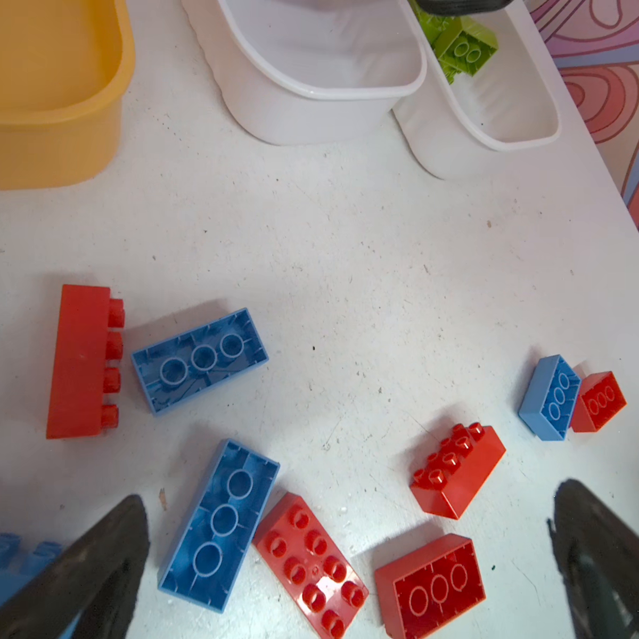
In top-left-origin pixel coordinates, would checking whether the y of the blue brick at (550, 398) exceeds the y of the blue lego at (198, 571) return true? no
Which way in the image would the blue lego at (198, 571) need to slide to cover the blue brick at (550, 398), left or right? right
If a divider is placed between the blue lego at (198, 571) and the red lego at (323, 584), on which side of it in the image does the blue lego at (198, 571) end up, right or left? left
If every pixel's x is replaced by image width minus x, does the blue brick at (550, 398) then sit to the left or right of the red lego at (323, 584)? left
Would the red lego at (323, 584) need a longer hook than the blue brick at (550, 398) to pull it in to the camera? no
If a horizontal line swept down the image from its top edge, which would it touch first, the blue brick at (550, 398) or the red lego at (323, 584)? the blue brick
